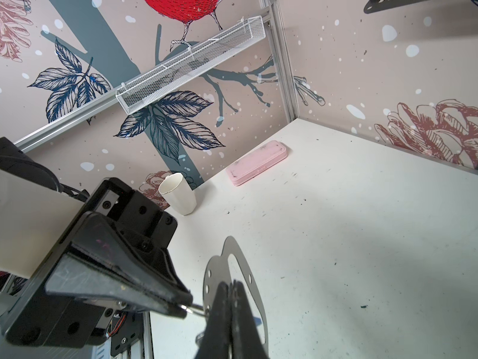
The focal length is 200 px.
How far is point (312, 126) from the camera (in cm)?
72.7
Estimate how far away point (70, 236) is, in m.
0.125
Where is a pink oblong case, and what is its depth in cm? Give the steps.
Location: (270, 153)
Edges: (230, 178), (283, 146)
Size in the image = √((283 − 230)² + (178 − 146)²) = 62 px
Physical size ≈ 20.1 cm
Distance = focal length × physical size / size in the image = 200 × 20.1 / 62 = 64.8 cm
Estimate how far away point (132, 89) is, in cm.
55.4
